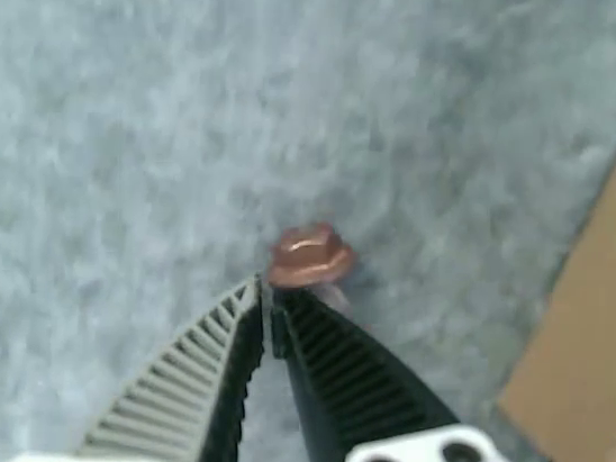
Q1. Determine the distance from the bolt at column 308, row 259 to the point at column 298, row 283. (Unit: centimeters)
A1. 0.6

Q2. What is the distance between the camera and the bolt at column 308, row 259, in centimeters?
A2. 10.5

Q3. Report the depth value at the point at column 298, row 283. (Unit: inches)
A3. 4.2

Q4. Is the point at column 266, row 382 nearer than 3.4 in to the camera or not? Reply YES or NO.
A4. NO.

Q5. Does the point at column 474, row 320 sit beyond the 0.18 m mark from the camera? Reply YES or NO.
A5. NO.

